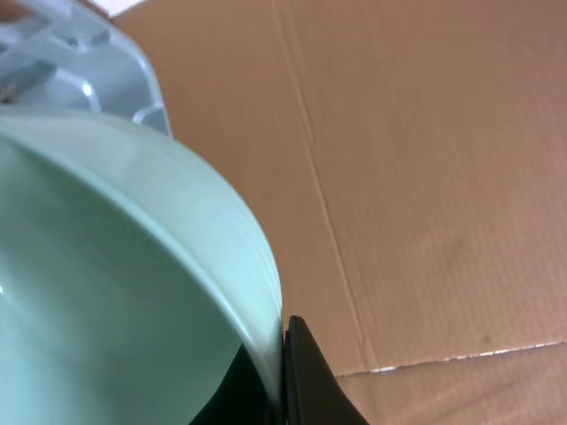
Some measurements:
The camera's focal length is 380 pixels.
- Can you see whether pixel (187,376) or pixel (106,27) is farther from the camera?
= pixel (106,27)
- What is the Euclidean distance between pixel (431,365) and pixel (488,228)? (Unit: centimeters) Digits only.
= 12.1
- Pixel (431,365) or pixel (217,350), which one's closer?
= pixel (217,350)
